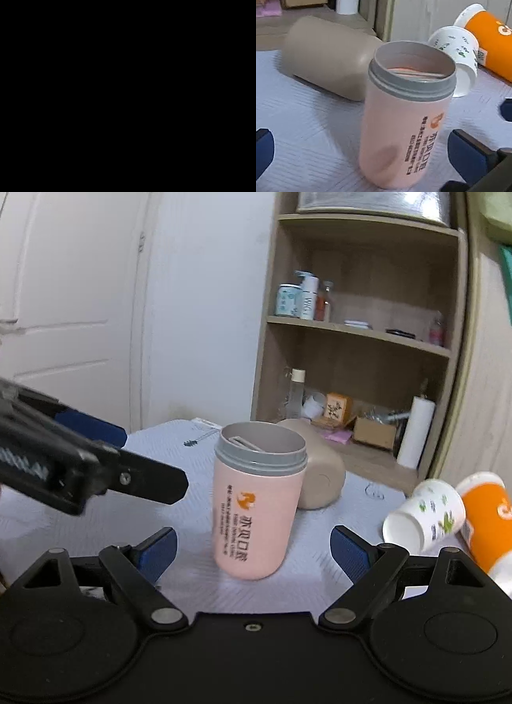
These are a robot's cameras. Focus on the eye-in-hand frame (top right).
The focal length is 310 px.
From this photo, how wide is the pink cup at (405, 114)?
Around 5.7 cm across.

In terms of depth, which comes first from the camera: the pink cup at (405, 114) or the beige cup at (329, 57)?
That would be the pink cup.

